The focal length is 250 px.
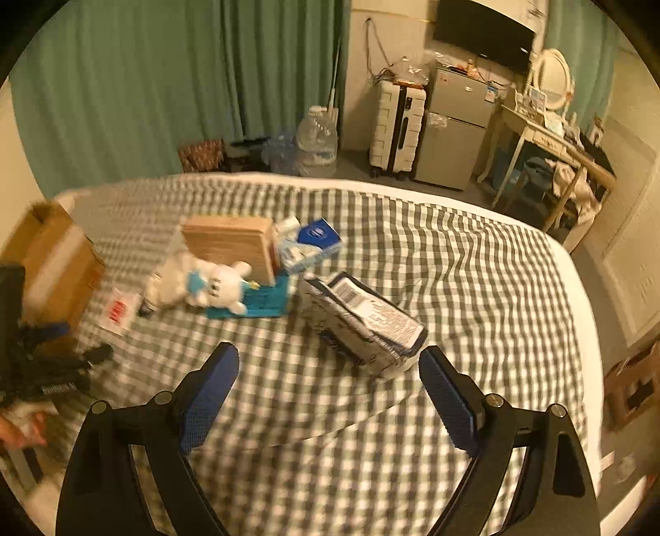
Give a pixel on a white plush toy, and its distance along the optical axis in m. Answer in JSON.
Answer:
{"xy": [202, 284], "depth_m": 0.231}

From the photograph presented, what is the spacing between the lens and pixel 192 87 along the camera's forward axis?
1.112 meters

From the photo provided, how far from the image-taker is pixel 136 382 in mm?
205

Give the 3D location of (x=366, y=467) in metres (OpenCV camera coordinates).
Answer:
(0.032, 0.171, 0.179)

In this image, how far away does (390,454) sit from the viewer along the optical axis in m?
0.186

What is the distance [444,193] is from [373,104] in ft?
2.610

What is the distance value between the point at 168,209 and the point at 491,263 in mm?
506

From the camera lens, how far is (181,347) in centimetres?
23.5

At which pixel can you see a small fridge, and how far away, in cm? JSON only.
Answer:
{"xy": [458, 128], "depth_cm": 116.0}

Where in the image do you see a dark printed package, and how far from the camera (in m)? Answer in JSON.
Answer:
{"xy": [363, 319], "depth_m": 0.204}

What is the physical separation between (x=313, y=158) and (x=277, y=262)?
1.266m

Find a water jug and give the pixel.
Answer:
(317,139)

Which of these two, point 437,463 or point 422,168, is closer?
point 437,463

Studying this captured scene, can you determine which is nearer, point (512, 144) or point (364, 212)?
point (364, 212)

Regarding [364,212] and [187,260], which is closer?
[187,260]

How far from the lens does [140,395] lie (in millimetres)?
196

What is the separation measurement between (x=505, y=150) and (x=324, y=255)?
179.7 cm

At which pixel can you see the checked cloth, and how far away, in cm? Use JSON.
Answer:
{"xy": [474, 268], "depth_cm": 29.7}

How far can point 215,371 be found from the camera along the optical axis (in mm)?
83

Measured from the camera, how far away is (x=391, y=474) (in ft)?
0.571

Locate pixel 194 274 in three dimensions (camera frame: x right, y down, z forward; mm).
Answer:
(-137, -2, 233)

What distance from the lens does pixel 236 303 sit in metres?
0.245

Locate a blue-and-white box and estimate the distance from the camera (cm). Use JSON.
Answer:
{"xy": [309, 243], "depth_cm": 29.0}
